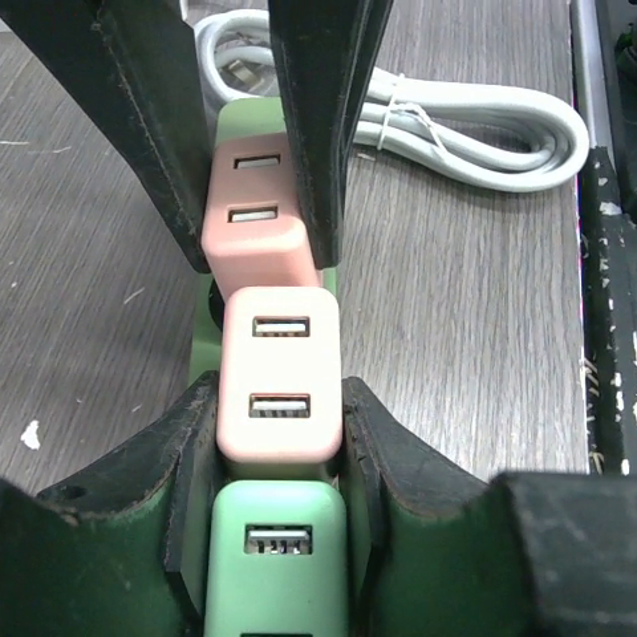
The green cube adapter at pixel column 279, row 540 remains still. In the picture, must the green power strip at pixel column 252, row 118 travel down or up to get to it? Down.
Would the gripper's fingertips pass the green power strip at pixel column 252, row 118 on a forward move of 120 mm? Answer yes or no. Yes.
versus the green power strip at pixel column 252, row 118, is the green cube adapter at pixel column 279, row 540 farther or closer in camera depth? Closer.
